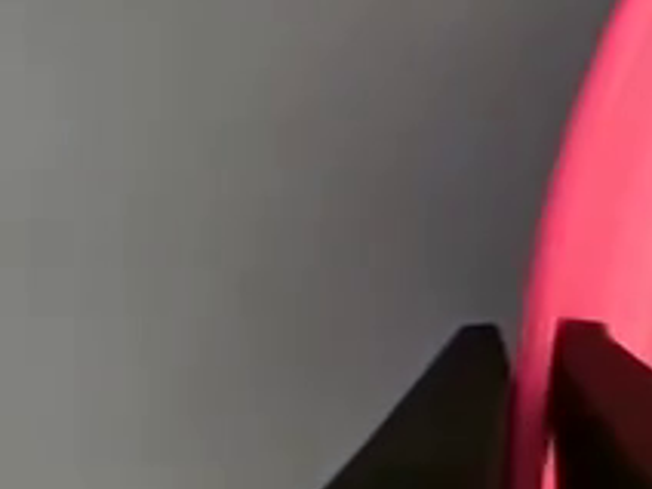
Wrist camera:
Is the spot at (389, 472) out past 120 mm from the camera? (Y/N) N.
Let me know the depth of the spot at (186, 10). Around 111 mm.
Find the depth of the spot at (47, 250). Around 117 mm.
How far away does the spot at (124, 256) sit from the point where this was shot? Around 118 mm.
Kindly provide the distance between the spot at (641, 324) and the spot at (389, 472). Around 56 mm.
